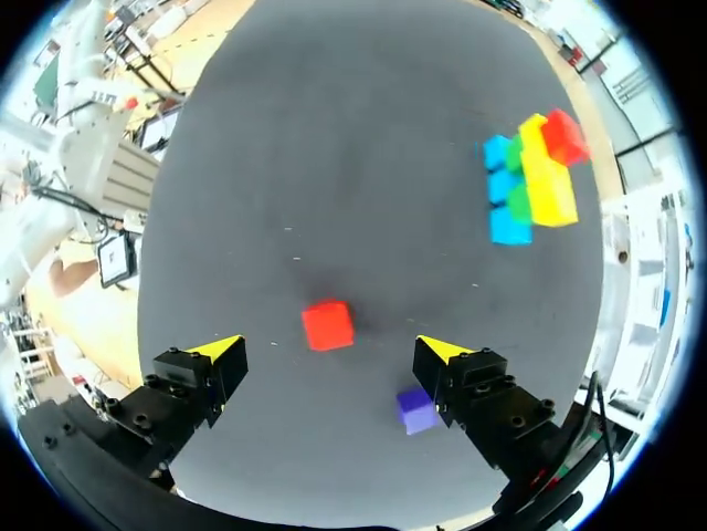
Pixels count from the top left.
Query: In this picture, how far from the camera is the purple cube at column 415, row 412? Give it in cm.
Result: It's roughly 15.6 centimetres from the lens.
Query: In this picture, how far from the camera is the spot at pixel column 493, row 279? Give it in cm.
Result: It's roughly 19.1 centimetres from the lens.
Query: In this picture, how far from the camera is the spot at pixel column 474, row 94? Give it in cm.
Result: It's roughly 20.2 centimetres from the lens.
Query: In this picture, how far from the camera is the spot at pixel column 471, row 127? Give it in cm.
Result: It's roughly 19.9 centimetres from the lens.
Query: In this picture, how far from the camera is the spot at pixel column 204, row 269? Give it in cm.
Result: It's roughly 19.3 centimetres from the lens.
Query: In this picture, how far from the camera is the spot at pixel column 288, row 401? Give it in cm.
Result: It's roughly 18.8 centimetres from the lens.
